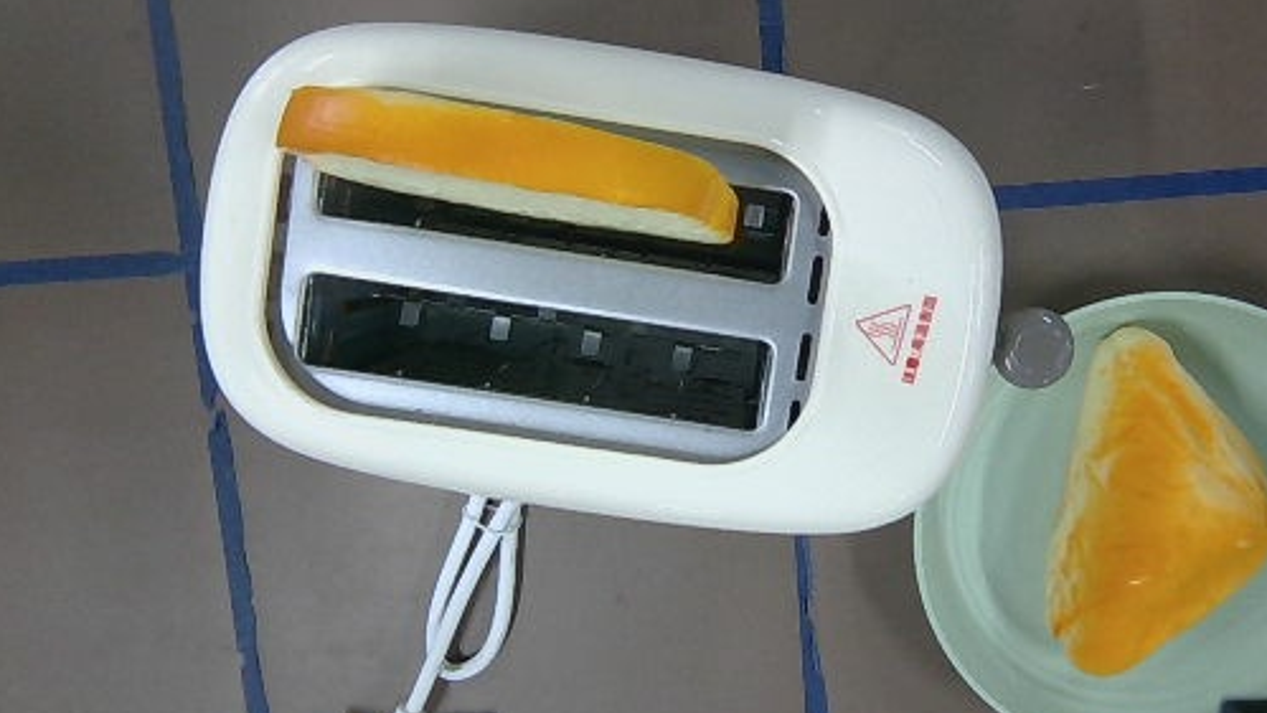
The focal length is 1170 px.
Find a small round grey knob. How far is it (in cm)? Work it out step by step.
Pixel: (1034, 348)
Opposite edges: (1034, 308), (1034, 389)
Span in pixels = 389 - 308 = 81 px
Actual span: about 2.4 cm
Distance from the camera = focal length * actual span / span in pixels = 1170 * 2.4 / 81 = 34.7 cm
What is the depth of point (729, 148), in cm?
32.2
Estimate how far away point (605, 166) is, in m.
0.25
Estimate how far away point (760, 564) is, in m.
0.51
